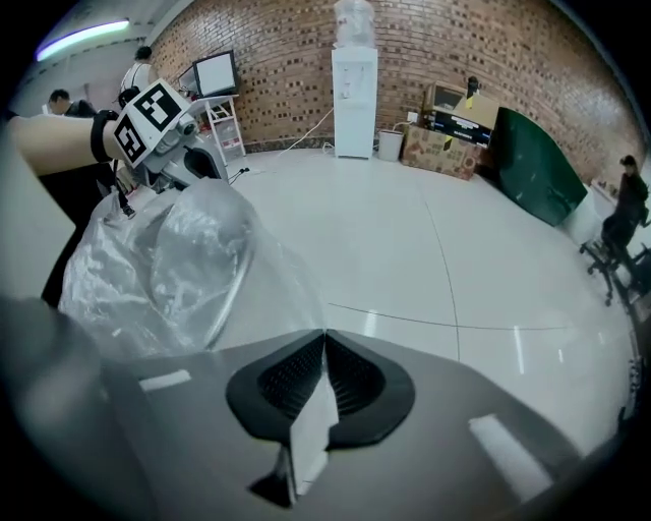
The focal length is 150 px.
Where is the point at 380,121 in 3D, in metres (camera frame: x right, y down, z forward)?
(0.517, -1.252, 1.124)

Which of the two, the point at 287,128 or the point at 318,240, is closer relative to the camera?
the point at 318,240

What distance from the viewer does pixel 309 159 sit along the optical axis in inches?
46.25

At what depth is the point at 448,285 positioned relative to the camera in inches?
14.77

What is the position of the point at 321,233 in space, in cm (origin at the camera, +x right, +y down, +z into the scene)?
(-1.3, -7.7, 54.4)

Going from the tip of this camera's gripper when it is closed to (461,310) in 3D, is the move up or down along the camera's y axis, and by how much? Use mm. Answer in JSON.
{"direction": "down", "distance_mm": 97}

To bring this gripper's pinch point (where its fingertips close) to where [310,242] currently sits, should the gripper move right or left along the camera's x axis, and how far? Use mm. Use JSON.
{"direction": "left", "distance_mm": 44}

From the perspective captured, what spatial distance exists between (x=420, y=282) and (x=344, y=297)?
0.733 feet

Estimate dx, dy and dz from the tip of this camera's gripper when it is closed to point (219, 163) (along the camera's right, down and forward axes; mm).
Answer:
(-167, -203, 93)

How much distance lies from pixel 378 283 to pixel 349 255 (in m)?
0.124

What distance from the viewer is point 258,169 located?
3.653ft

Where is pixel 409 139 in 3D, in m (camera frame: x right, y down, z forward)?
(0.614, -0.846, 0.888)

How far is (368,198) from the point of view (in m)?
0.689

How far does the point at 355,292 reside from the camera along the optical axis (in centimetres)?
38.9

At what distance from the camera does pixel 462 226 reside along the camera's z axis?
54.5 cm

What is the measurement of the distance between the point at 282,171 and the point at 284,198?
44.3 cm

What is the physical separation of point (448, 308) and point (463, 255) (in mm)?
242

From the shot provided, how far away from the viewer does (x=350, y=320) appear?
34.3 cm

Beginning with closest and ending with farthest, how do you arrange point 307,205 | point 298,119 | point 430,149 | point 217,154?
1. point 217,154
2. point 307,205
3. point 430,149
4. point 298,119

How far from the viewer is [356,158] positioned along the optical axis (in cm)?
114.2

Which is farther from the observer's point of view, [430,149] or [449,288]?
[430,149]

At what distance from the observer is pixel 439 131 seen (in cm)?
77.0

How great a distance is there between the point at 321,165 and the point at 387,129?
82.0 centimetres

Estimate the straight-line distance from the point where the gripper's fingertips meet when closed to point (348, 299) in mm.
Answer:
284

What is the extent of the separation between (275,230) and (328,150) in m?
1.270

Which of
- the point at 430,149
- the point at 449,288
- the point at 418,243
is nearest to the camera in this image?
the point at 449,288
